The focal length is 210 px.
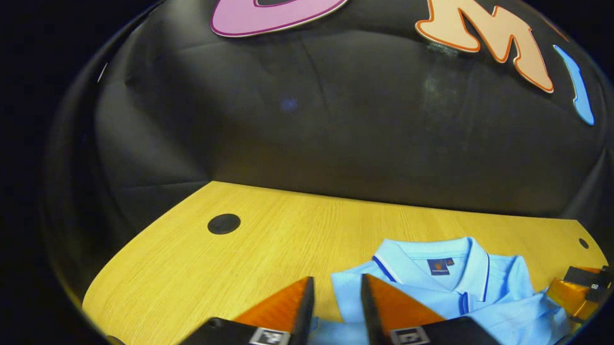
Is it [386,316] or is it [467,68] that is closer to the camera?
[386,316]

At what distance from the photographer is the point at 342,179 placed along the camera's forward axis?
1.115 feet

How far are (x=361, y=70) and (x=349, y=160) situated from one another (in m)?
0.162

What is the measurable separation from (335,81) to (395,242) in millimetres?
267

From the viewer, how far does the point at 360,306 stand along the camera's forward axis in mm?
144

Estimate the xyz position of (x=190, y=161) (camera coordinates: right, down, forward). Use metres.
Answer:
(-0.270, -0.037, 0.412)

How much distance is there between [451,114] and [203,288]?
414 mm

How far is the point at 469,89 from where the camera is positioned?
0.668 feet

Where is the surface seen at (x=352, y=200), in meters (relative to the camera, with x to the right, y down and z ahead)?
(0.081, 0.056, 0.354)

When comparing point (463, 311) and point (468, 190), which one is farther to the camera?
point (468, 190)

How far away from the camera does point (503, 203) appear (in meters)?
0.256

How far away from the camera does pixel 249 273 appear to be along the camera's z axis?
19.8 centimetres

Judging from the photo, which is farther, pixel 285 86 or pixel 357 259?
pixel 285 86

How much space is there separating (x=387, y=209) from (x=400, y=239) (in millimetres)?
85

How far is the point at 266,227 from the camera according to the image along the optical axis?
0.943 ft

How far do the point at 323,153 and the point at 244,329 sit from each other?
29.5 centimetres

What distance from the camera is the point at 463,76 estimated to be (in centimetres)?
19.9

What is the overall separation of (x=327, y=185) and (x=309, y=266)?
7.04 inches

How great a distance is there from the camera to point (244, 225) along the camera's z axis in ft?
0.962

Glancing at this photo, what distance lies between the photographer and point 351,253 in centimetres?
22.8

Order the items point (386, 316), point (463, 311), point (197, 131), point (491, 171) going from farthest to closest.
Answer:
point (197, 131) > point (491, 171) > point (463, 311) > point (386, 316)

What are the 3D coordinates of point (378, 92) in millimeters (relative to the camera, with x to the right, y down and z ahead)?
(96, -133, 256)

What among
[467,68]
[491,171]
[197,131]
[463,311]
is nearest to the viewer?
[463,311]
